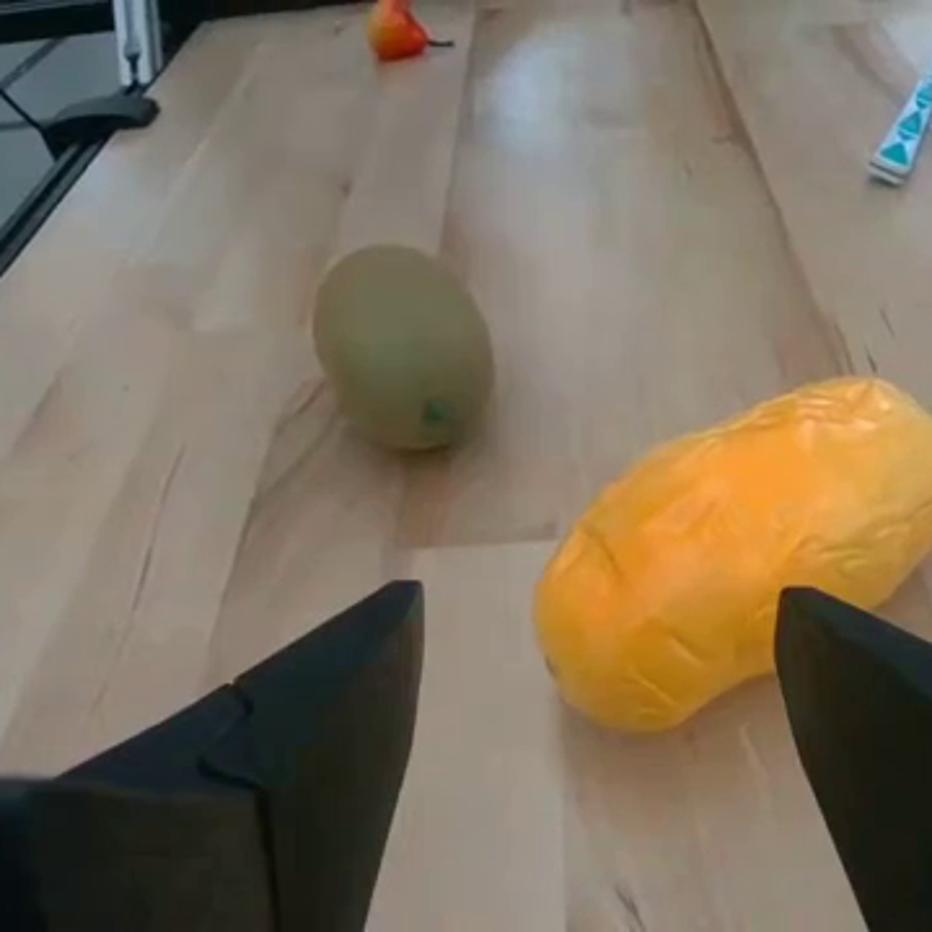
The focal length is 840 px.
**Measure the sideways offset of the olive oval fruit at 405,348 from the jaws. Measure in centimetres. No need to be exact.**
left: 5 cm

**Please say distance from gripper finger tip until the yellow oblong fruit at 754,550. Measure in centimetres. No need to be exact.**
6 cm

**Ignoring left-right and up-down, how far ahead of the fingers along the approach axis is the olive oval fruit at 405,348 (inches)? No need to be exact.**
5 in

